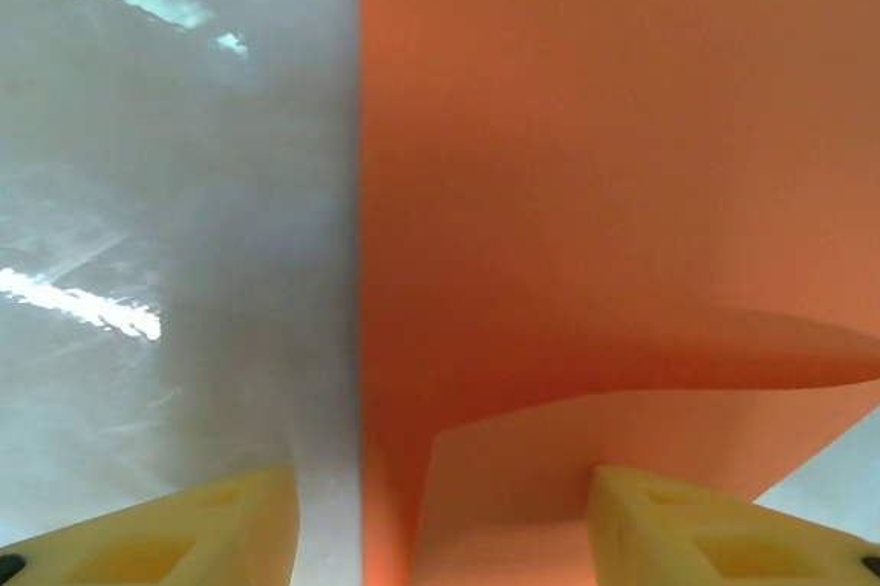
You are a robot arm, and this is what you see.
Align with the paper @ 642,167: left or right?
For alignment with the paper @ 642,167, the direction of travel is right.
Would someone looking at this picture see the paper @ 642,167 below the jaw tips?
No.
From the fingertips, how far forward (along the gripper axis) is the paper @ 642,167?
Projected onto the approach axis, the distance from the fingertips to the paper @ 642,167 comes to 1.9 cm.
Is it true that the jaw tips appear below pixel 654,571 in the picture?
No.
